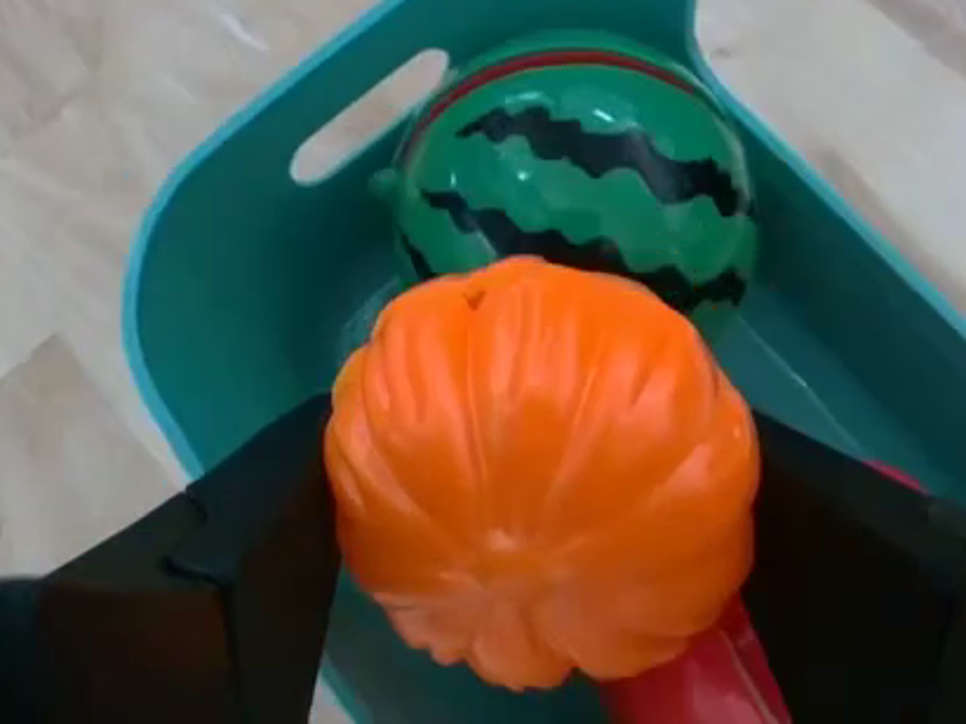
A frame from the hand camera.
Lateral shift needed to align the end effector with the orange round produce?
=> Measured sideways from the fingers, the position of the orange round produce is 0.3 centimetres to the left.
